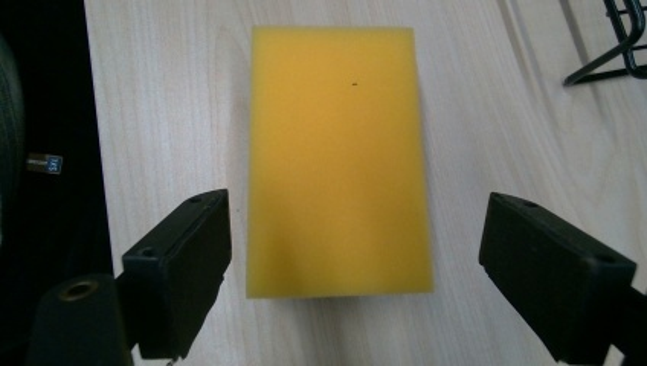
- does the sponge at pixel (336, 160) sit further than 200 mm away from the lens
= no
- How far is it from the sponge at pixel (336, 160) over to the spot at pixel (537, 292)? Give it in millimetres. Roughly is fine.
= 79
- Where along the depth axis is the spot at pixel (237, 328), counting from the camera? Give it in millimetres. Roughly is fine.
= 152
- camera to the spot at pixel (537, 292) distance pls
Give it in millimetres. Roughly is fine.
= 72
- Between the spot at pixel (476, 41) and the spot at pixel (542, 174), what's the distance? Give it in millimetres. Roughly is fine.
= 79
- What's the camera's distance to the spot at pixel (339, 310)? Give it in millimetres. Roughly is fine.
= 155
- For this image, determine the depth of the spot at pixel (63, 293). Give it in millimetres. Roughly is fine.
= 61
